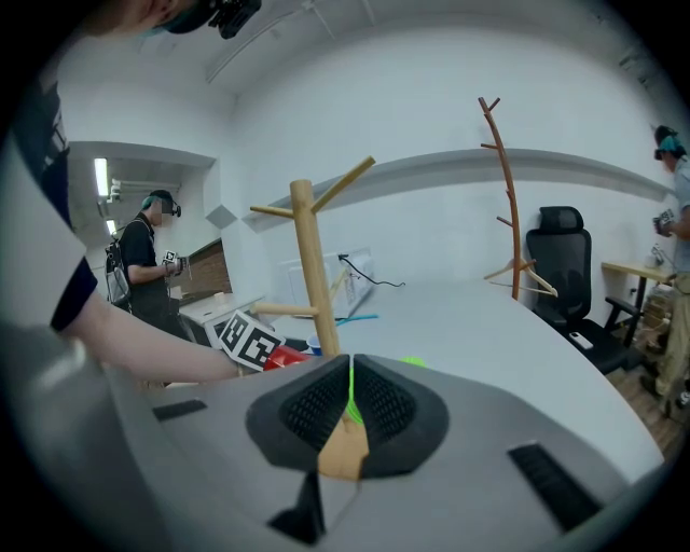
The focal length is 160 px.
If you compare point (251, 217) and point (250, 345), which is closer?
point (250, 345)

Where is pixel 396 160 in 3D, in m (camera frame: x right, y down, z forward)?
(0.266, -0.653, 0.809)

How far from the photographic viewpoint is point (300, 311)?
0.433 ft

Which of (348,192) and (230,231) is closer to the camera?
(348,192)

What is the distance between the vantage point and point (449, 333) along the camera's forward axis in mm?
396

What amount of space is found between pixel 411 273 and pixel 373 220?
1.420ft

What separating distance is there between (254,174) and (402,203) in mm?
1289

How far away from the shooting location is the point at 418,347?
1.216 ft

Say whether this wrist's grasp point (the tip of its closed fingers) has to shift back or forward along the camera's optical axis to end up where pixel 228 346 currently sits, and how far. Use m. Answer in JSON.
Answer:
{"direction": "forward", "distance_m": 0.089}

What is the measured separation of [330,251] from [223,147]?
1589 mm

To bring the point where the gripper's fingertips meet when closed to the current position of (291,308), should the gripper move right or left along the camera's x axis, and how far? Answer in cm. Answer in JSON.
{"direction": "left", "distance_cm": 3.9}

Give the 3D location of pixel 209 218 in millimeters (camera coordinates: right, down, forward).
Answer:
(-1453, -565, 1322)

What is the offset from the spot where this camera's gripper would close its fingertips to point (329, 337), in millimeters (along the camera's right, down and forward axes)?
(-14, 12, 47)

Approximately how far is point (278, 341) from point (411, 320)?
16.99 inches

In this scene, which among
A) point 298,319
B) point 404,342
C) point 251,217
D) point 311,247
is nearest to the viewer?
point 311,247

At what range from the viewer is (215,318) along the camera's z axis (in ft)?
2.871

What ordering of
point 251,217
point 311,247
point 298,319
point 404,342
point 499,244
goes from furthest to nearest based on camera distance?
point 251,217, point 499,244, point 298,319, point 404,342, point 311,247

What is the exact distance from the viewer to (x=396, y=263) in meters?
1.049

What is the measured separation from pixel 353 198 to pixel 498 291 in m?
1.016

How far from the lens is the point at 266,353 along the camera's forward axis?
214mm

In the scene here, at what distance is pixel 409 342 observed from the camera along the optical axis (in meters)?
0.403

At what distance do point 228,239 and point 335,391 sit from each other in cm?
188.6

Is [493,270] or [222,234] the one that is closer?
[493,270]

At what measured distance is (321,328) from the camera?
15.1cm

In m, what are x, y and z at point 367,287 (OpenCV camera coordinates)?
(0.082, 0.070, 0.776)

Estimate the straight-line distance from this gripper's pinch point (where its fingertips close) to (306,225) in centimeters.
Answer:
10.4

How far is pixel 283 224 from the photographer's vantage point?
4.405 feet
